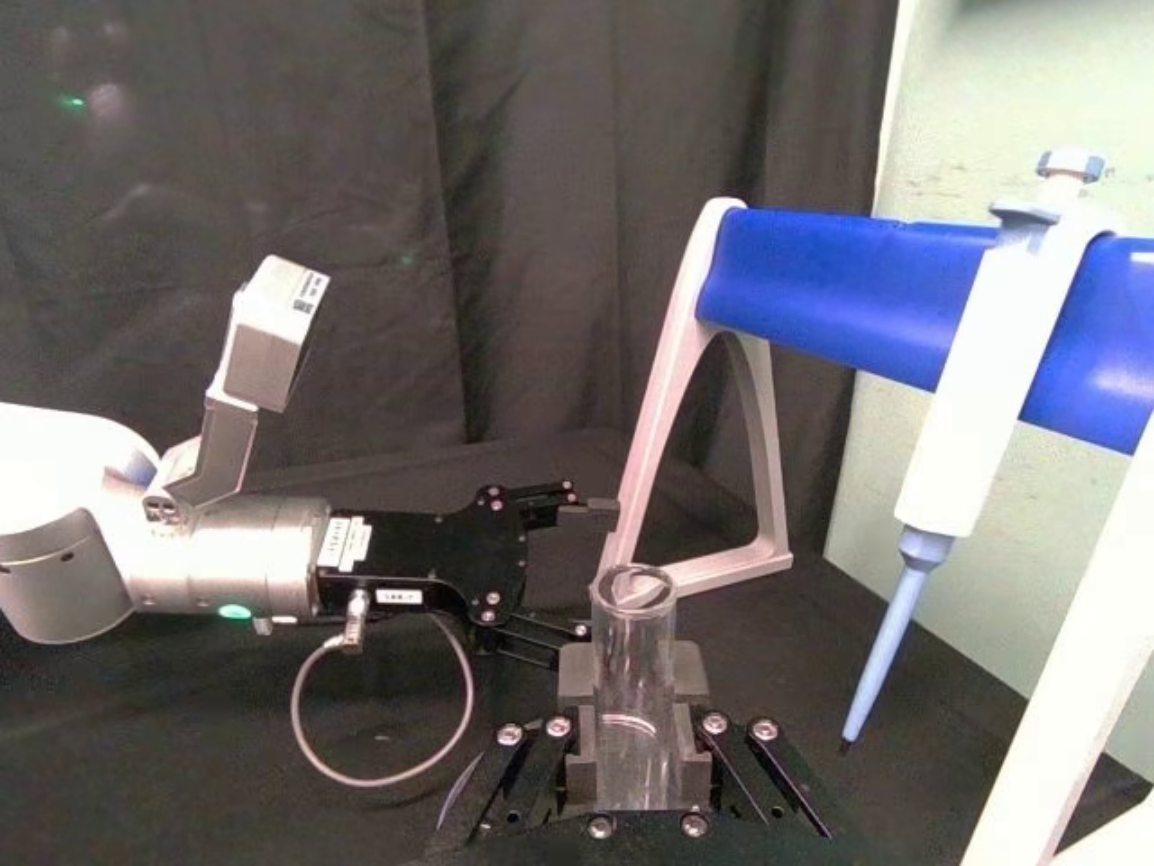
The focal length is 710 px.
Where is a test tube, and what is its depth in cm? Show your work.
Pixel: (635, 596)
Opposite edges: (594, 688), (673, 686)
Apparent size = sqrt((673 - 594)**2 + (688 - 686)**2) = 79 px
Actual size ~ 1.6 cm
Distance = focal length * actual size / apparent size = 710 * 1.6 / 79 = 14.4 cm
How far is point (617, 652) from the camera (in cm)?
13.6
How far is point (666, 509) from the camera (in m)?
0.672
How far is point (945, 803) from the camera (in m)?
0.363
